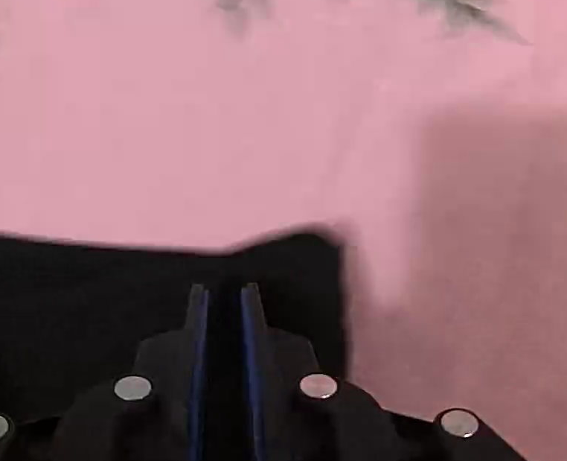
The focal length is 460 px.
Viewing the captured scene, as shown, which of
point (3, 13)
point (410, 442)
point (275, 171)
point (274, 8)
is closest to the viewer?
point (410, 442)

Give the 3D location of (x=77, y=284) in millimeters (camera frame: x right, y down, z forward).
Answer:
(-81, 23, 169)

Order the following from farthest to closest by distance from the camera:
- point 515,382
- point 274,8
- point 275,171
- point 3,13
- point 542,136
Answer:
point 3,13 → point 274,8 → point 275,171 → point 542,136 → point 515,382

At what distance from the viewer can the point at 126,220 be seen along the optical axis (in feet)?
0.612

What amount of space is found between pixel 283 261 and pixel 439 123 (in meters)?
0.075

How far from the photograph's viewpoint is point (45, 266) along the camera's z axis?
0.589 feet

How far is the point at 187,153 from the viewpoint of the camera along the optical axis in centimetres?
19.0

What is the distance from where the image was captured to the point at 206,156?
186mm

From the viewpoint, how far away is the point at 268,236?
0.162m

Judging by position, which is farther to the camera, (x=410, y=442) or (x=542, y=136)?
(x=542, y=136)

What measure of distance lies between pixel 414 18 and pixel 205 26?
0.106 m

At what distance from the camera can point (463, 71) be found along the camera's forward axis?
0.533 feet

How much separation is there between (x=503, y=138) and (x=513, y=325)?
0.065 metres

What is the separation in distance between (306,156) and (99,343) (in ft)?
0.340

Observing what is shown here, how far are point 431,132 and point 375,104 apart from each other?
26 mm

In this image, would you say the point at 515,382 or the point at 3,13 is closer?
the point at 515,382

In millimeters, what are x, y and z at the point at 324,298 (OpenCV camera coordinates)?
(13, 21, 140)

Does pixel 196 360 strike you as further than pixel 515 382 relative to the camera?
No

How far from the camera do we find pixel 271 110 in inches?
7.25

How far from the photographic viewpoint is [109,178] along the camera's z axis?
200 millimetres

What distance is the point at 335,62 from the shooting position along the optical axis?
183 millimetres

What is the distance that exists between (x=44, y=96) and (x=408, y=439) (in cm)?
26.1

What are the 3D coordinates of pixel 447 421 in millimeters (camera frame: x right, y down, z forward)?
(31, 36, 77)
